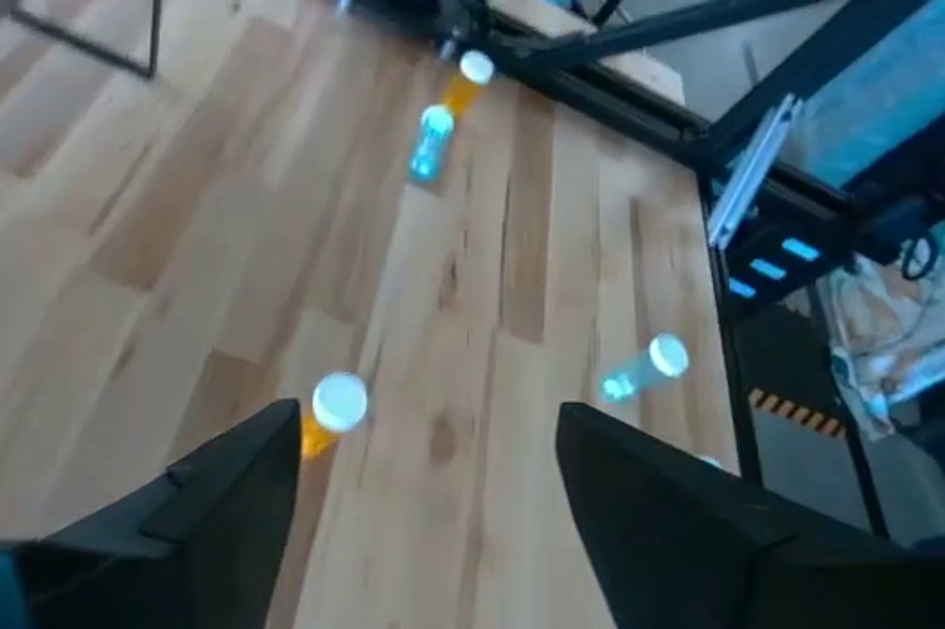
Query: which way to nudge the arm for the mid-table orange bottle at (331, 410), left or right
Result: For the mid-table orange bottle at (331, 410), it's left.
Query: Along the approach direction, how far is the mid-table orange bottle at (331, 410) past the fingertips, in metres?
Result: Roughly 0.157 m.
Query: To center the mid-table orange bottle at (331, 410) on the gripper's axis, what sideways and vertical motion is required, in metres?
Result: The gripper should go 0.038 m to the left and 0.079 m down.
